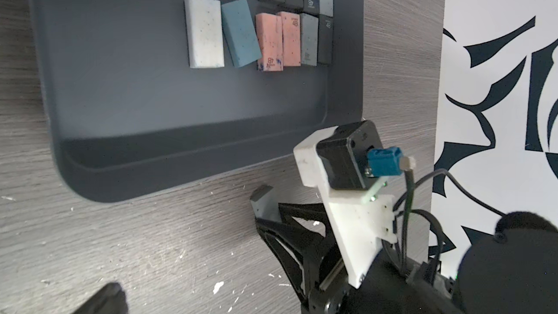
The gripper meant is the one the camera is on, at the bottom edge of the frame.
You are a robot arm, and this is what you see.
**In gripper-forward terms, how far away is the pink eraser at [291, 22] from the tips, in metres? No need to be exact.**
0.22 m.

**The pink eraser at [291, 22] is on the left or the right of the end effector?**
Right.

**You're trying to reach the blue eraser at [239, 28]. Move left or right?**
Left.

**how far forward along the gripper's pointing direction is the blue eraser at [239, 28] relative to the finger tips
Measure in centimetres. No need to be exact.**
17 cm.

